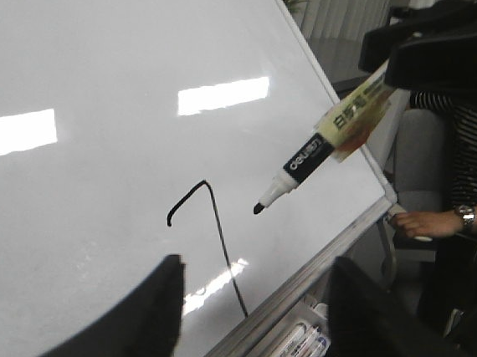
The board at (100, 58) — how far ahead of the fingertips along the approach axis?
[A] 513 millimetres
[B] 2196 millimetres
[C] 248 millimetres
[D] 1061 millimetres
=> C
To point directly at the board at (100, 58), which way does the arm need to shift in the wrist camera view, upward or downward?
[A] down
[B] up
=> B
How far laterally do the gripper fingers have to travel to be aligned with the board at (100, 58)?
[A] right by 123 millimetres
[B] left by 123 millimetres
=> B
